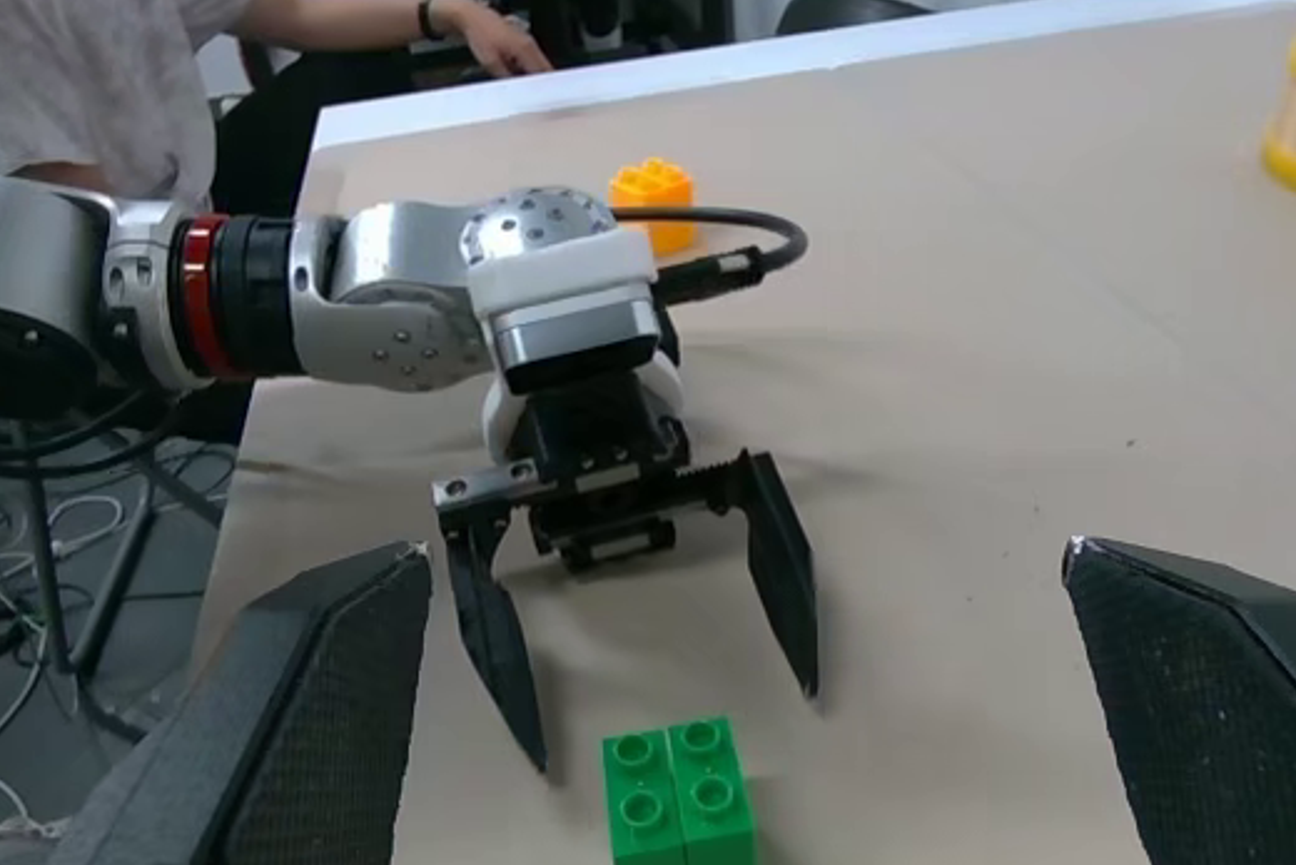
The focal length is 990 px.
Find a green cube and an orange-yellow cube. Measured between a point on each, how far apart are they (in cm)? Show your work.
Green cube: pixel (644, 801), depth ≈ 22.4 cm
Orange-yellow cube: pixel (659, 183), depth ≈ 50.3 cm
Gap in the image plane ≈ 22.3 cm
Depth gap = 50.3 - 22.4 = 27.9 cm
Straight-line distance = sqrt(gap in the image plane^2 + depth gap^2) = sqrt(22.3^2 + 27.9^2) = 35.7 cm
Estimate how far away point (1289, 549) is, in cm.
31.3
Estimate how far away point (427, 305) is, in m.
0.327
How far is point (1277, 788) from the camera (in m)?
0.069
